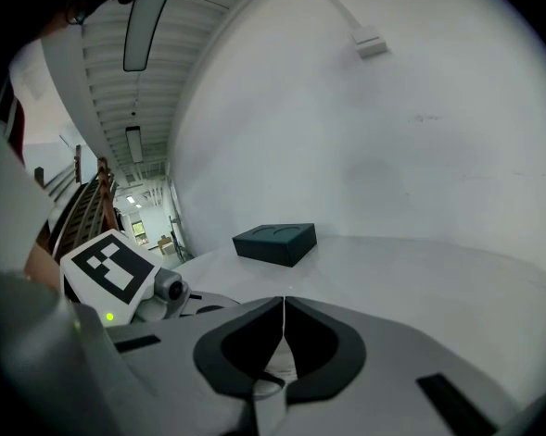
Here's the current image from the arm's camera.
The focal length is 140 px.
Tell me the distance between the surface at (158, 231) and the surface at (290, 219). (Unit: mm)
4791
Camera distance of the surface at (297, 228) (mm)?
415
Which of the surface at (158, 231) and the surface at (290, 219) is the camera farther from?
surface at (158, 231)
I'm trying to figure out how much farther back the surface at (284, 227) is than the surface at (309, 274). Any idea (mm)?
169
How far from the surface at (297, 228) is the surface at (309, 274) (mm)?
160
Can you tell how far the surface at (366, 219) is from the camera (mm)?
365
